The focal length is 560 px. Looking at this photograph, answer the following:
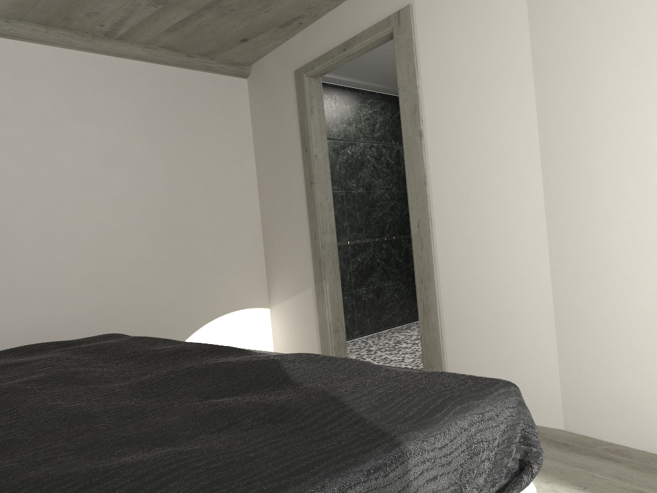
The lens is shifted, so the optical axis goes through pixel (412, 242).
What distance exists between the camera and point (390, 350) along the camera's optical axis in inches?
212

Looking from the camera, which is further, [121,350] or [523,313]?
[523,313]

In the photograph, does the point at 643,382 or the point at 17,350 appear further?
the point at 643,382

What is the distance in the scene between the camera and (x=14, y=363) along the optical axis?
6.53ft

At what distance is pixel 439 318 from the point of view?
3466 mm

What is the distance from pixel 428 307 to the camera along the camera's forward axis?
3.53 m

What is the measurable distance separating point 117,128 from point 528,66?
3.22 meters

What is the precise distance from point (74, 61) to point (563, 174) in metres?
3.65

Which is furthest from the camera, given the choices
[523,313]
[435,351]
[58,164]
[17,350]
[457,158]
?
[58,164]

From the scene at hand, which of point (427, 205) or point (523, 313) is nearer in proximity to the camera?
point (523, 313)

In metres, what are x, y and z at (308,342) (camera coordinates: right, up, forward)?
(-0.89, -0.86, 4.80)

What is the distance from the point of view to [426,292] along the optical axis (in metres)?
3.53

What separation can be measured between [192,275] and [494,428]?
163 inches

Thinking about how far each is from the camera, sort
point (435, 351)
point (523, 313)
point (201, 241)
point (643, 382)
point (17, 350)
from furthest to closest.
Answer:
point (201, 241) > point (435, 351) > point (523, 313) > point (643, 382) > point (17, 350)

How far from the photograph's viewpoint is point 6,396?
1459 mm

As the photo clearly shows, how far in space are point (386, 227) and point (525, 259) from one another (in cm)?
370

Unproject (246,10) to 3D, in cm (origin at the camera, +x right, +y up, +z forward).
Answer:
(-118, 164, 397)

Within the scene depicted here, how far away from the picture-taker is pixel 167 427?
1.12 metres

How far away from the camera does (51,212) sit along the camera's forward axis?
13.1 feet

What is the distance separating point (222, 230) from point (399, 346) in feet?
6.62

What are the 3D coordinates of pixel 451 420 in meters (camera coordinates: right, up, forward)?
(0.07, -0.34, 1.07)

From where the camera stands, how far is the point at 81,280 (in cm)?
410

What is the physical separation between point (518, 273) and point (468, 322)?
1.52ft
